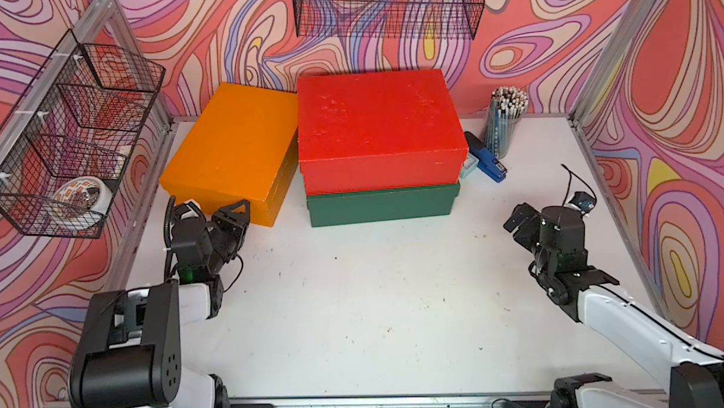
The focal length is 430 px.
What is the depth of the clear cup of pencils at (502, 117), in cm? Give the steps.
Real size ~ 16.8 cm
Edge pixels: (488, 149), (515, 85)
Size in pixels = sqrt((515 - 488)**2 + (149 - 85)**2) = 69 px
Distance = focal length * real size / size in pixels = 430 * 16.8 / 69 = 104.7 cm
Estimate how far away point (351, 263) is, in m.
0.958
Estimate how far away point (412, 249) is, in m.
0.979
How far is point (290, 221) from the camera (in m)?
1.011
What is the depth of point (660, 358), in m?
0.478
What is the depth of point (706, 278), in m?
0.822
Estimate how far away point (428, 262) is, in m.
0.957
